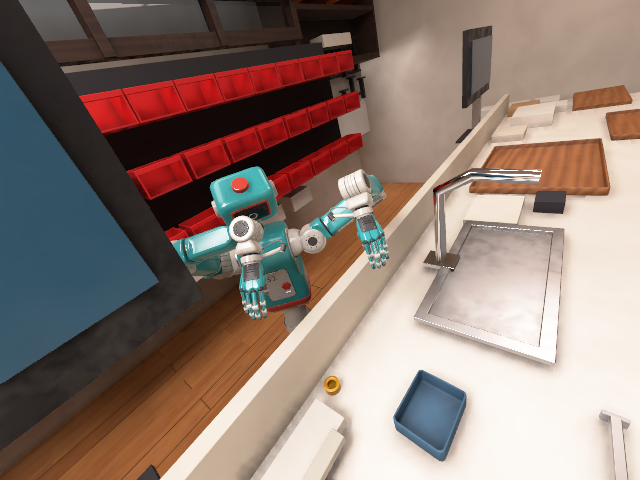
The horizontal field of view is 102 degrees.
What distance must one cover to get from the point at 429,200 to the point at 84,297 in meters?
1.126

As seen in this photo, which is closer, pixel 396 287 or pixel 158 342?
pixel 396 287

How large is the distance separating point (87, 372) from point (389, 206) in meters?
3.377

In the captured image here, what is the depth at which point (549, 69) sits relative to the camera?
249.5 cm

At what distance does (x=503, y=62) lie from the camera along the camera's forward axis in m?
2.659

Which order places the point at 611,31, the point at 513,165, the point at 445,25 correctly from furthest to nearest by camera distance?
the point at 445,25
the point at 611,31
the point at 513,165

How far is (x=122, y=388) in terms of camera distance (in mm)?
1992

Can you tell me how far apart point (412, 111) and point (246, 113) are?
2523mm

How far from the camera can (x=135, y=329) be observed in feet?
1.381

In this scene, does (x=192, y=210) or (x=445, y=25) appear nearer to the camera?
(x=192, y=210)

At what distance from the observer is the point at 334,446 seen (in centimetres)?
50.4

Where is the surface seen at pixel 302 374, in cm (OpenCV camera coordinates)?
(-4.1, 31.5, 61.4)

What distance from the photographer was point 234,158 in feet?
5.037

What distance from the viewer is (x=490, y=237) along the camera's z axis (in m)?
0.963

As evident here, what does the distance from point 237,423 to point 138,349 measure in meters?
2.221

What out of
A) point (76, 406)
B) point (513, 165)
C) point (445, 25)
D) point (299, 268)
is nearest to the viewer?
point (299, 268)

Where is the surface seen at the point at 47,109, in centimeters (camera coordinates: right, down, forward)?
(-32.9, -15.8, 31.7)

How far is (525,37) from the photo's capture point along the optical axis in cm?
247.9

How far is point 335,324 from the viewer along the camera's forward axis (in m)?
0.692

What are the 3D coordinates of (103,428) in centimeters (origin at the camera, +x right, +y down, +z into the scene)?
(-143.8, 125.2, 174.3)

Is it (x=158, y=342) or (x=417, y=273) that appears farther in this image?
(x=158, y=342)

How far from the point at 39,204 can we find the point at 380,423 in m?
0.678

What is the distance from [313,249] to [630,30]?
10.907ft
